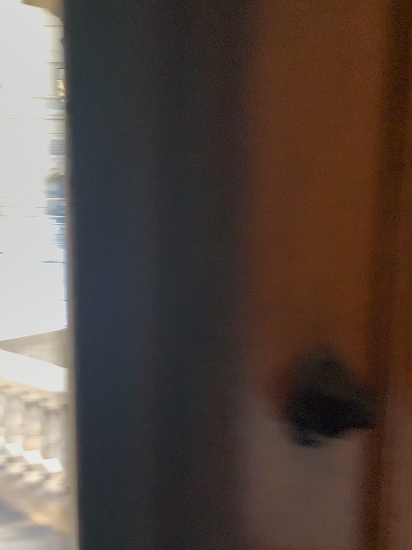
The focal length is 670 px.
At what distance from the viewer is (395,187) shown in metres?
0.43

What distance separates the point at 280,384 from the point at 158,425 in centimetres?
7

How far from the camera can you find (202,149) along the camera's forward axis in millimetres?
313

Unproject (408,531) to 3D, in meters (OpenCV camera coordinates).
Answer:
(0.18, 0.23, 0.58)

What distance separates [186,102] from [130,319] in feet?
0.35

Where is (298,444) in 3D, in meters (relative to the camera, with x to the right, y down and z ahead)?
(0.05, 0.10, 0.38)

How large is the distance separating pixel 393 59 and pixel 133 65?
0.60ft

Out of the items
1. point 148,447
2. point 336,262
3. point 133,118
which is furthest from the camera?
point 336,262

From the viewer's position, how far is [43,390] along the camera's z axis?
481 centimetres

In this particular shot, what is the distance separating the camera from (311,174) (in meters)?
0.37

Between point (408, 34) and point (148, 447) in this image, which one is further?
point (408, 34)

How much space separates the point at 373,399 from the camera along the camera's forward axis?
431 mm

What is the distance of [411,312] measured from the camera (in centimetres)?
48

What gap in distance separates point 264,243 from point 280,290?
0.03m

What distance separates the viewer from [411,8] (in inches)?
16.6

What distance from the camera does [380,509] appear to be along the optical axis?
461mm

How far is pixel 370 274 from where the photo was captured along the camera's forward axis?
430 millimetres

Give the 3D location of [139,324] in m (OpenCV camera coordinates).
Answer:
(-0.03, 0.02, 0.33)

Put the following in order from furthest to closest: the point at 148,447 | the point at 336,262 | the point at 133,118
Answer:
the point at 336,262
the point at 148,447
the point at 133,118

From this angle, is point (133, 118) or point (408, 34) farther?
point (408, 34)

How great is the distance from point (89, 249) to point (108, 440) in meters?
0.10

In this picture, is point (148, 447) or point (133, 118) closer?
point (133, 118)

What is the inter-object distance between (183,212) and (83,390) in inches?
4.2
